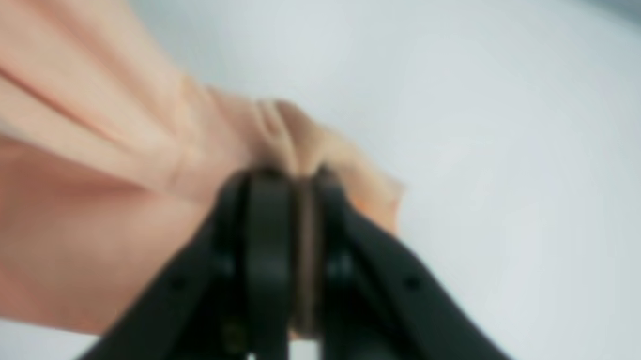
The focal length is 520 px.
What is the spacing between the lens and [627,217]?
0.425 meters

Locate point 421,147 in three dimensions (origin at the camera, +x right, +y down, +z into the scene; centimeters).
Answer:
(7.8, -2.4, 41.0)

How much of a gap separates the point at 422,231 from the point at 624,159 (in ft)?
0.677

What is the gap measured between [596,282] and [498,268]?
7.9 centimetres

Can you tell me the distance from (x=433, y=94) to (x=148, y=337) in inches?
15.57

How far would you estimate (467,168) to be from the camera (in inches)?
16.20

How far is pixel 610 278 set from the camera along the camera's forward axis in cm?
39.5

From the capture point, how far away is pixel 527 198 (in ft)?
1.352

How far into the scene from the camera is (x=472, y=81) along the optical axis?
45.3 centimetres

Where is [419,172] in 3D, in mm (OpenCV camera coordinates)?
(75, -5, 400)

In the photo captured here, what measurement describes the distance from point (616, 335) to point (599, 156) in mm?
153

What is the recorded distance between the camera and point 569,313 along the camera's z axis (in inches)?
14.75

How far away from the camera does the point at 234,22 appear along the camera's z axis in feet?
1.388

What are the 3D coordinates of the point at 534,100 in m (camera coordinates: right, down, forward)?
(0.183, -0.066, 0.460)

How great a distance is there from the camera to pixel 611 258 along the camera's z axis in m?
0.403

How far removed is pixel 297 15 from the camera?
441 mm
